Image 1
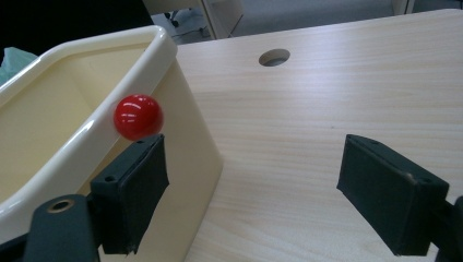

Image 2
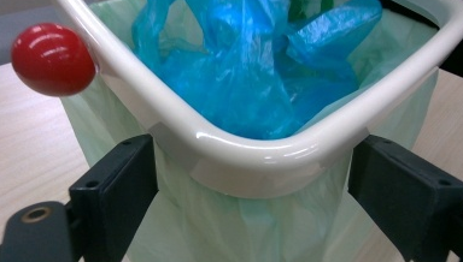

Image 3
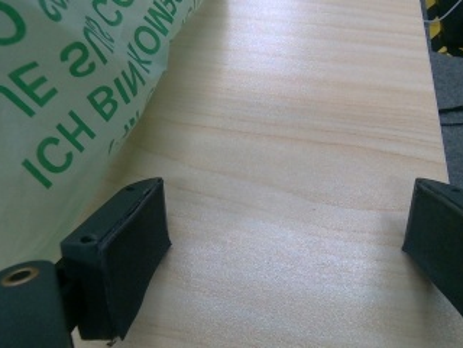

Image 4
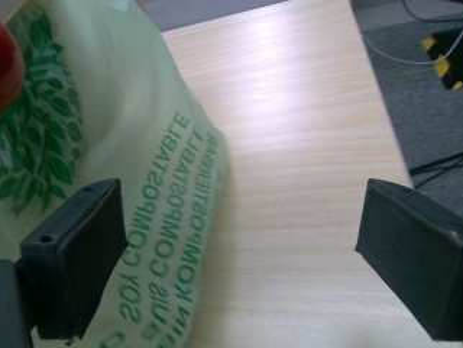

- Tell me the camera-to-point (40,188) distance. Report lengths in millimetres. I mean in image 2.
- 230 millimeters or so.
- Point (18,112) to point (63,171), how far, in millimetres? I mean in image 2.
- My estimate is 116 millimeters.
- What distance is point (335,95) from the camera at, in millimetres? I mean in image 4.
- 241 millimeters, roughly.
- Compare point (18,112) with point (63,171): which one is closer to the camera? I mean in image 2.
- Point (63,171), I think.
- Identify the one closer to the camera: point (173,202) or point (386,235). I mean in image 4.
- Point (386,235) is the nearer one.
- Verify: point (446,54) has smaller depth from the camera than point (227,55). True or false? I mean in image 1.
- true
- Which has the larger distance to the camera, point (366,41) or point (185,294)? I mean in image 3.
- The farther one is point (366,41).
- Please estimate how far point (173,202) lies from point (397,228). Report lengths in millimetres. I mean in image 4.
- They're about 114 millimeters apart.
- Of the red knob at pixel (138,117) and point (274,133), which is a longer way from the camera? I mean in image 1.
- My answer is point (274,133).
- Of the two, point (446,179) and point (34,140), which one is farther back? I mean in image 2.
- Farther: point (34,140)
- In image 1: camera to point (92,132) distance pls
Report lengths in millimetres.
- Depth: 115 millimeters.
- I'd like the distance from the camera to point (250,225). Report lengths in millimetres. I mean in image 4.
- Approximately 186 millimeters.
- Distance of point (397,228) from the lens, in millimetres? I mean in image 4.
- Estimated at 83 millimeters.
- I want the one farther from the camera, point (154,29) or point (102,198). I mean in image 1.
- That would be point (154,29).
